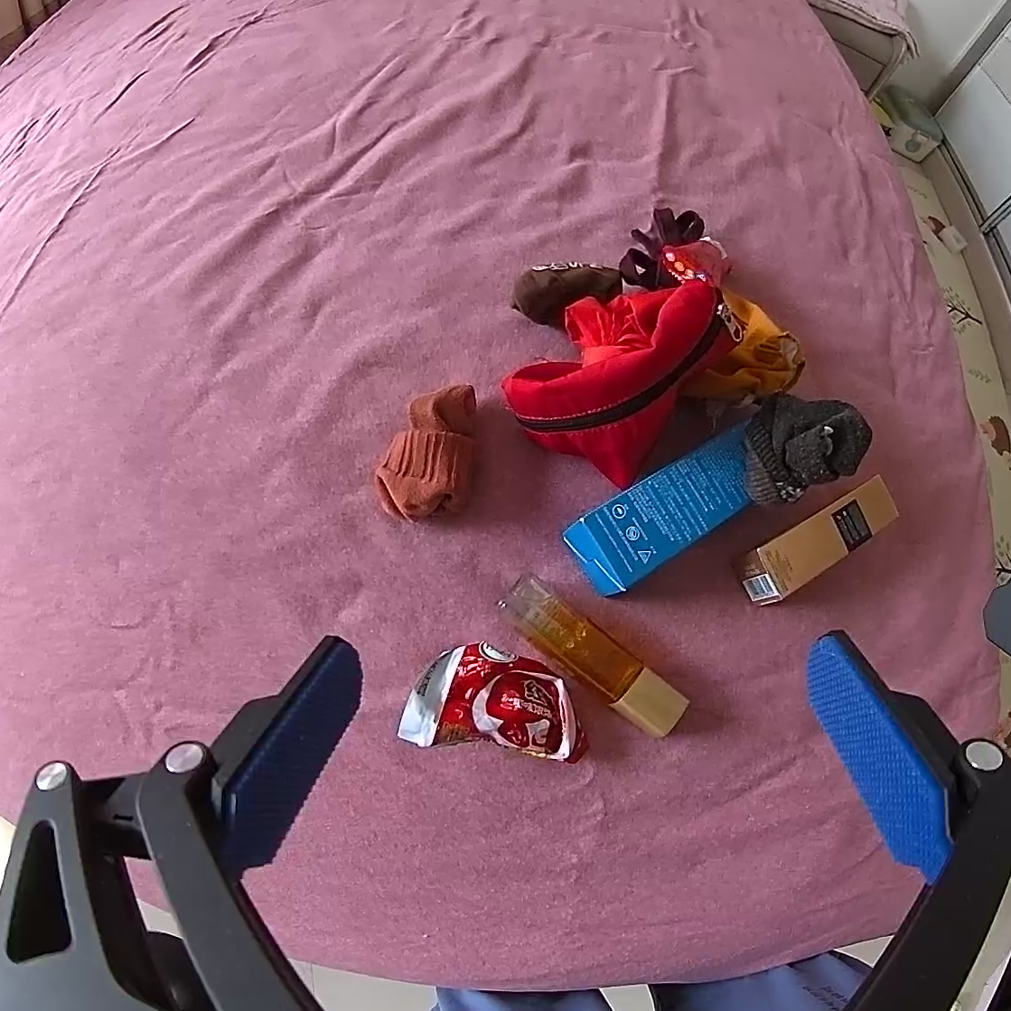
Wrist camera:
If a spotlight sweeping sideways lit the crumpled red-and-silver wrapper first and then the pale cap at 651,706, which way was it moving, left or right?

Right

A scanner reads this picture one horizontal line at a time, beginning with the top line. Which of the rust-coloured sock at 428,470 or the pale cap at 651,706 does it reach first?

The rust-coloured sock

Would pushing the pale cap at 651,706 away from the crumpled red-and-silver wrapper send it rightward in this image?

Yes

